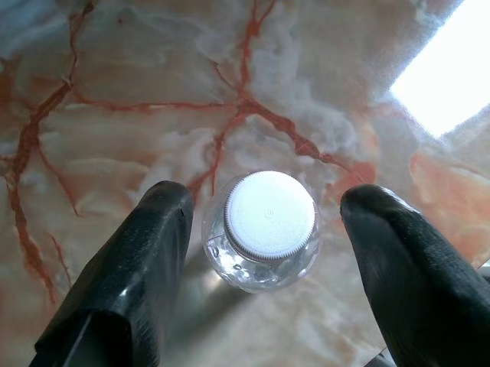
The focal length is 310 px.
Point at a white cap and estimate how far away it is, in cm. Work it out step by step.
Pixel: (269, 208)
Endpoints: (224, 215), (315, 215)
Size in pixels = 315 - 224 = 91 px
Actual size ~ 2.9 cm
Depth = focal length * actual size / size in pixels = 310 * 2.9 / 91 = 9.9 cm
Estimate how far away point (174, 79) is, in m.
0.256
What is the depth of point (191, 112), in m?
0.249
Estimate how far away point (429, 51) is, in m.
0.266
